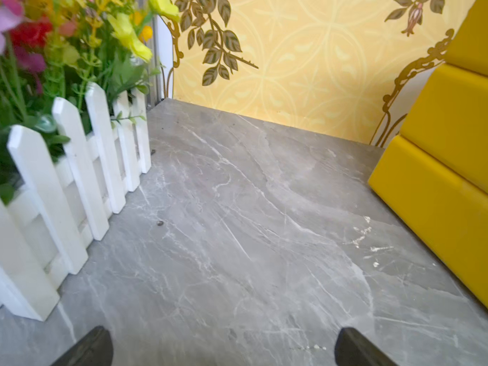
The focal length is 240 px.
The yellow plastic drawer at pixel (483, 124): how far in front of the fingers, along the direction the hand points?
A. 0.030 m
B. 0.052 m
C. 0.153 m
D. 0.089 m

C. 0.153 m

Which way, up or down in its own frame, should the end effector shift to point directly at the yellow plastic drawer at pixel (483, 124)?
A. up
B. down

A. up

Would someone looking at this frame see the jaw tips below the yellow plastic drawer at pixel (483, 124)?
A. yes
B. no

A. yes

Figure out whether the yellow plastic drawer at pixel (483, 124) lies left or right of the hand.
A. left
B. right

B. right

